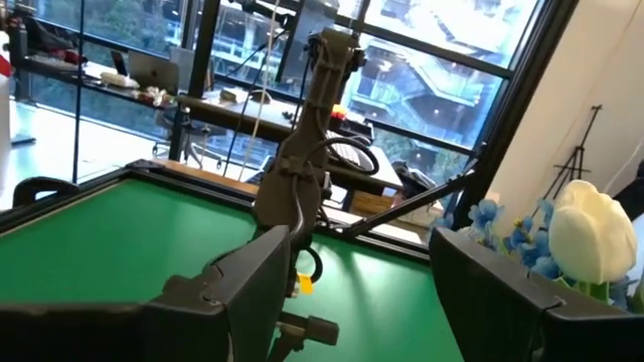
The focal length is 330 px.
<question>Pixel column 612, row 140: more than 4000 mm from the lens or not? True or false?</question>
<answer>False</answer>
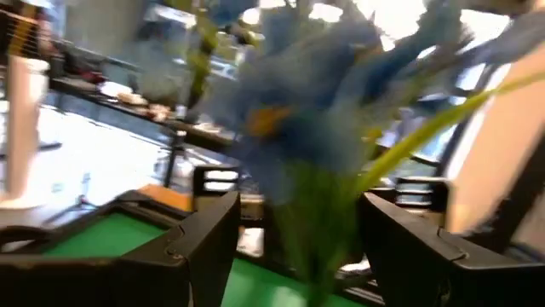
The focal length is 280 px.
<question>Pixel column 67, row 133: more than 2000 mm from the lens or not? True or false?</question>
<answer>True</answer>
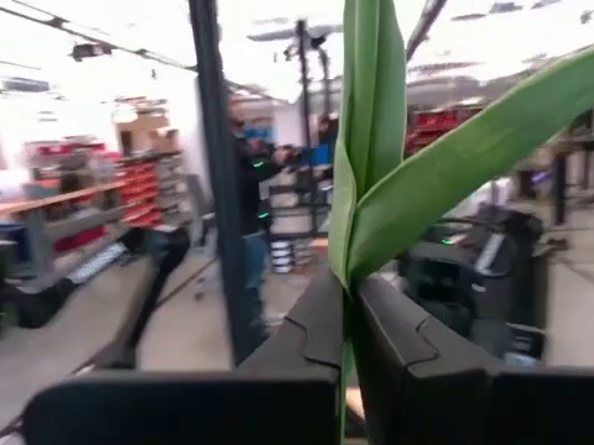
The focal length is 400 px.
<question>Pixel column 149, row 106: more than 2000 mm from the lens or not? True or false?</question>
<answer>True</answer>
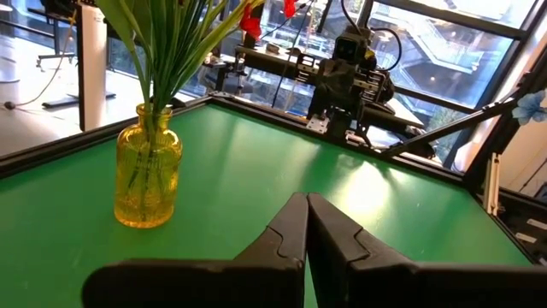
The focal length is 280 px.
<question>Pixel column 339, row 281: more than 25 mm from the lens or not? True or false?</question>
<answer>True</answer>
